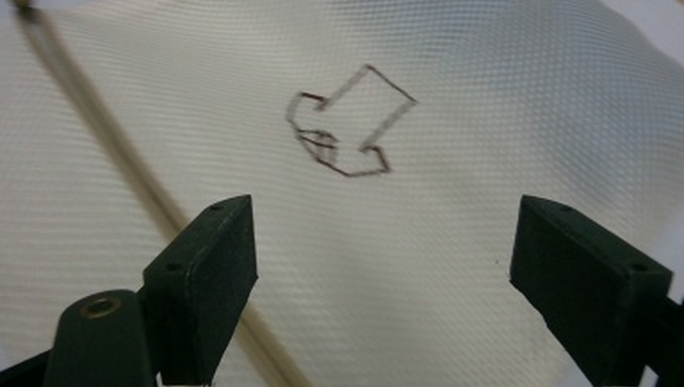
Give the pixel coordinates of an arrow.
x=350, y=125
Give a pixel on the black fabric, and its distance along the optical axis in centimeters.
I can't find the black fabric in this picture.
